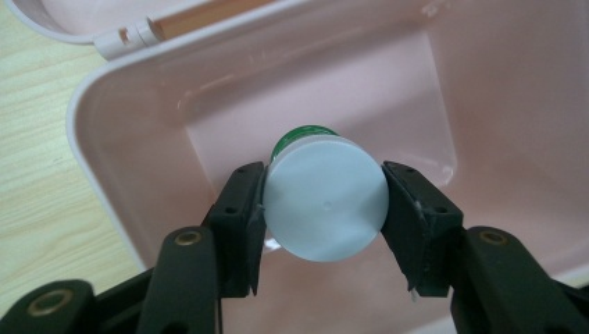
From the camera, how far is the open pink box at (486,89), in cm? 20.2 centimeters.
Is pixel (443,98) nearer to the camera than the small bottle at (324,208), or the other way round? The small bottle at (324,208).
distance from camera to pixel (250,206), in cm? 8.2 centimeters.
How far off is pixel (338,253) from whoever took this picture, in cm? 9.8 centimeters.
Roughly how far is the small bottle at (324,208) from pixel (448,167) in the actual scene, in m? 0.209 meters.
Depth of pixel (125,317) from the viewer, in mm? 62 millimeters.
